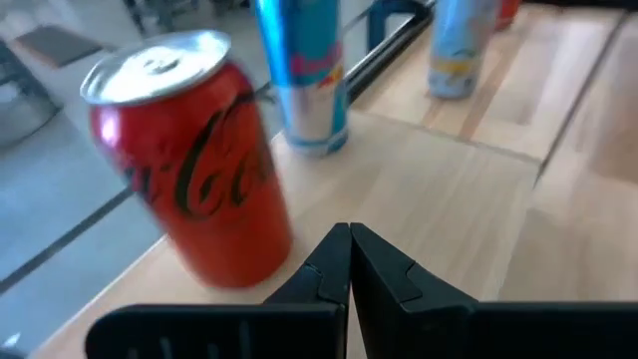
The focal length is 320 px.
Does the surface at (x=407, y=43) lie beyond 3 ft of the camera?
no
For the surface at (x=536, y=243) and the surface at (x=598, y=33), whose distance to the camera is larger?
the surface at (x=598, y=33)
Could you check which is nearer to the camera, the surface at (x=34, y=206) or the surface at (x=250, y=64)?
the surface at (x=34, y=206)
